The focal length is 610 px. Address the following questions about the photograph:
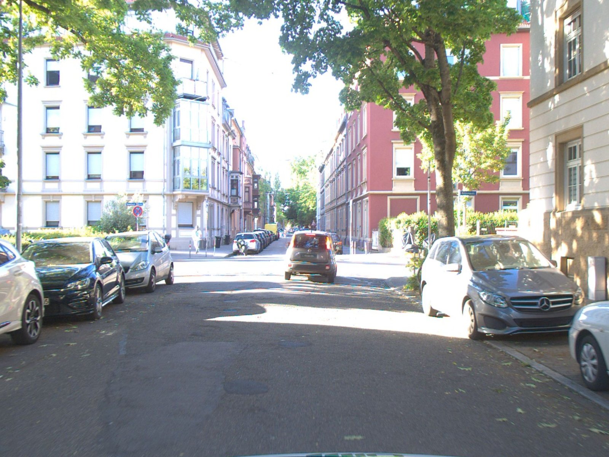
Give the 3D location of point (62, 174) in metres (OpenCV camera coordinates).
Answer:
(-17.74, -3.74, 45.60)

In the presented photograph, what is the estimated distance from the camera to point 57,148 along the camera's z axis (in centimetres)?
4564

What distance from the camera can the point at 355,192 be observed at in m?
52.1

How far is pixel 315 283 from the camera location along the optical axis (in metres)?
18.3

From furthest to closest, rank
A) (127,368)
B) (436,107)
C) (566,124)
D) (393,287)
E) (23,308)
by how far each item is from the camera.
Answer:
(393,287) → (436,107) → (566,124) → (23,308) → (127,368)

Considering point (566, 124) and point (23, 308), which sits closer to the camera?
point (23, 308)

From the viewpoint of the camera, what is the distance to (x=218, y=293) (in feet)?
49.7

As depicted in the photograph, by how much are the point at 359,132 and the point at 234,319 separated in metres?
40.5

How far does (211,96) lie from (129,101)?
86.5 feet

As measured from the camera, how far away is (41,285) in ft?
30.0

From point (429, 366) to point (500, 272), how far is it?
3112 mm

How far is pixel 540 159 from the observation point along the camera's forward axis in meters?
17.4

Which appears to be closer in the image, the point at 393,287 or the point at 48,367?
the point at 48,367

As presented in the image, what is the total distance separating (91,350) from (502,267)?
641 centimetres

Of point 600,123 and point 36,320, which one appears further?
point 600,123

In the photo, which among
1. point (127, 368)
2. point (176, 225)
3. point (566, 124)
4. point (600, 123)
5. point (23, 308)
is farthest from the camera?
point (176, 225)

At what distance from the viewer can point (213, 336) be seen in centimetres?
890

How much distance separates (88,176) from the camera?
45.4m

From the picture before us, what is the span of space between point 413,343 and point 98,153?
134ft

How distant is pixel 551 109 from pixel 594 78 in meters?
2.42

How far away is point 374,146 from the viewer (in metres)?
42.5

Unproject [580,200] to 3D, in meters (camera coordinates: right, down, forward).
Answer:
(7.03, -0.68, 15.45)

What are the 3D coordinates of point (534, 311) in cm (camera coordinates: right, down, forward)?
(341, 117, 900)
